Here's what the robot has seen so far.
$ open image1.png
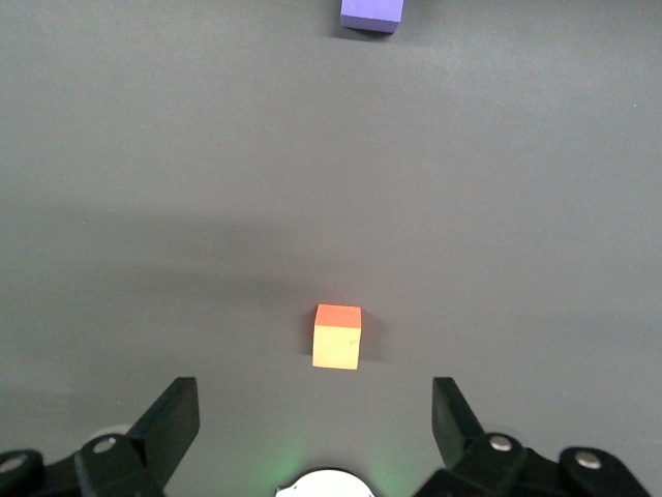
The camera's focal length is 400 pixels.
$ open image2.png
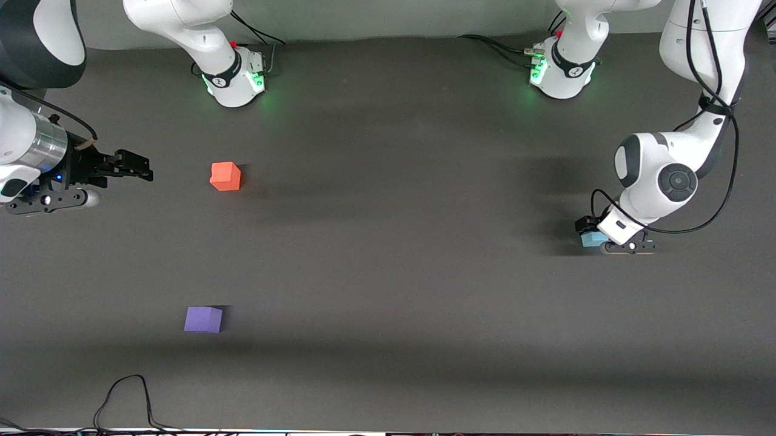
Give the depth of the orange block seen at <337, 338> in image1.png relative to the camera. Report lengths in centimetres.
The orange block seen at <337, 338> in image1.png sits about 52.0 centimeters away.
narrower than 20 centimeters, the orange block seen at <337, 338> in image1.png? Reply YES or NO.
YES
